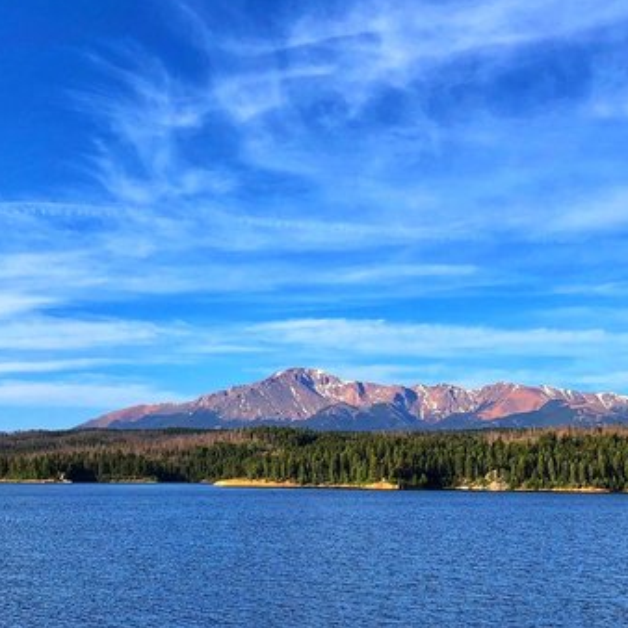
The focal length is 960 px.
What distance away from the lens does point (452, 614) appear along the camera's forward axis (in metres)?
61.0

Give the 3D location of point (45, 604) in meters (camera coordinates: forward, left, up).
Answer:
(66.00, 18.93, -20.54)

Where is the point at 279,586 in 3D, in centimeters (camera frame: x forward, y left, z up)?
(7533, 276, -2190)

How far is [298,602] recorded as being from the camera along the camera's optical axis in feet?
218

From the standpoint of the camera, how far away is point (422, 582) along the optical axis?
76.7m

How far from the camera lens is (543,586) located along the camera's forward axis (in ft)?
246

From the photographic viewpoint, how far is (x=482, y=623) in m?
57.7

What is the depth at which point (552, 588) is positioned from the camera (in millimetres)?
74038

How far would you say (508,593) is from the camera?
70794mm

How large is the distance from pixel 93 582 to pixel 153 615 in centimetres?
1833

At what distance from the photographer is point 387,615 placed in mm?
60577

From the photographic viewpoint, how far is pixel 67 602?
66.8 m

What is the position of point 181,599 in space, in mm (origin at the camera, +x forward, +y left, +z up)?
(68660, 9728, -20939)
